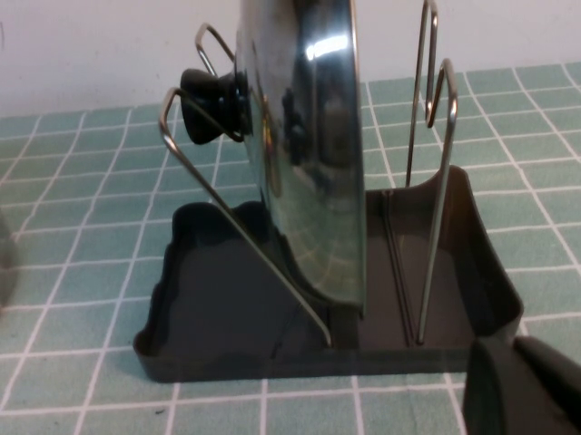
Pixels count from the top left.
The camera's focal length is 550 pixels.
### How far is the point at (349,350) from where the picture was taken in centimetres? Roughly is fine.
30 centimetres

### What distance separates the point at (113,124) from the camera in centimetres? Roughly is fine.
58 centimetres

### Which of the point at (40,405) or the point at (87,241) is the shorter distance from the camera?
The point at (40,405)

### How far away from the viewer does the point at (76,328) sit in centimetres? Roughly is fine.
36 centimetres

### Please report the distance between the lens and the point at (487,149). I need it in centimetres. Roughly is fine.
50 centimetres

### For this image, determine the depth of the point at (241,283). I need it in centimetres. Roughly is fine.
38 centimetres

